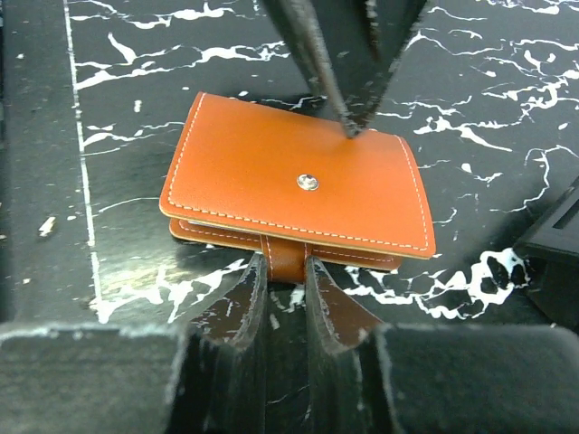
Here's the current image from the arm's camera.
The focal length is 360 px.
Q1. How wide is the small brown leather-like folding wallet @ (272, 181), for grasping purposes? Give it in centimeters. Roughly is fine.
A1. 11

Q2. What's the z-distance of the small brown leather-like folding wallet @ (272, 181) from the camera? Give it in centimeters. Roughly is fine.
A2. 14

